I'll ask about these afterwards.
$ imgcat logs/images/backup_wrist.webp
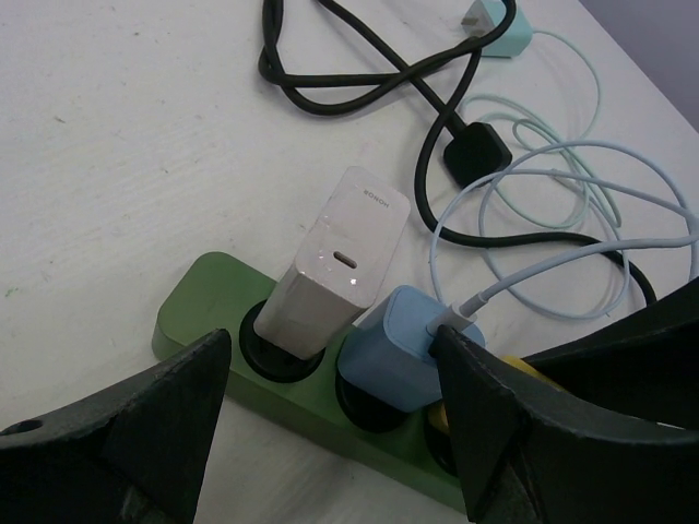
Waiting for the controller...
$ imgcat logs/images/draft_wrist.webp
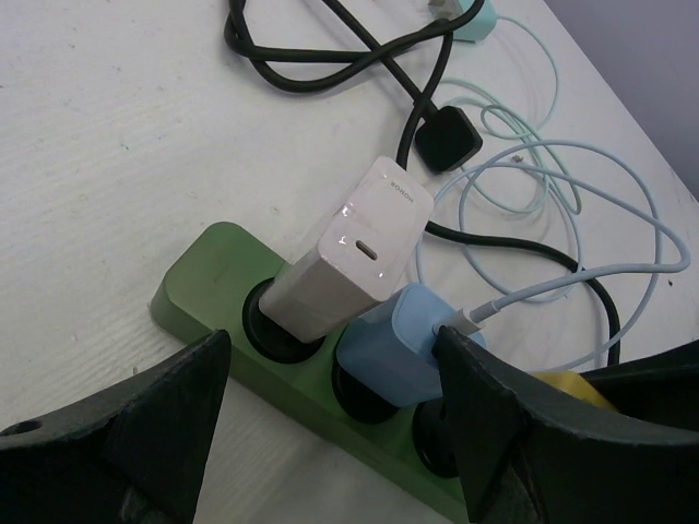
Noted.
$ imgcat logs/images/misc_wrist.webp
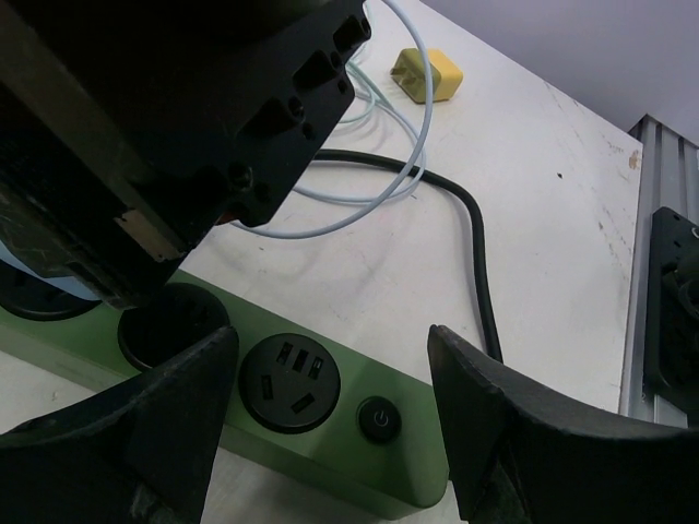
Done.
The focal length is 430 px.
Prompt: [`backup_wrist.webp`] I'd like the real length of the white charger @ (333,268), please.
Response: 2.9 in

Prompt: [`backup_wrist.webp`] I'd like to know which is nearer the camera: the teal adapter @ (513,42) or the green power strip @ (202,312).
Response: the green power strip

